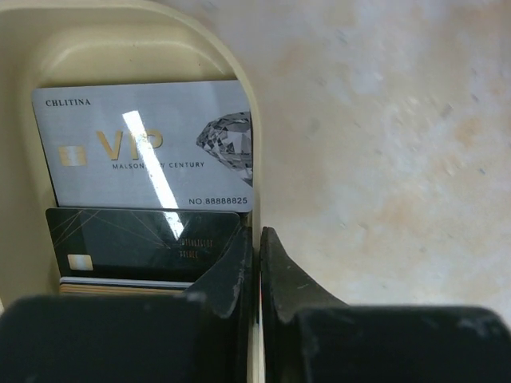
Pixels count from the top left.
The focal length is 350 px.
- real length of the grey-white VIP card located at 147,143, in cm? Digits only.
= 10
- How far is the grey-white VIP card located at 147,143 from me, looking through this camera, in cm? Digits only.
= 15
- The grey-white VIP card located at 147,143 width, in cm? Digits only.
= 6
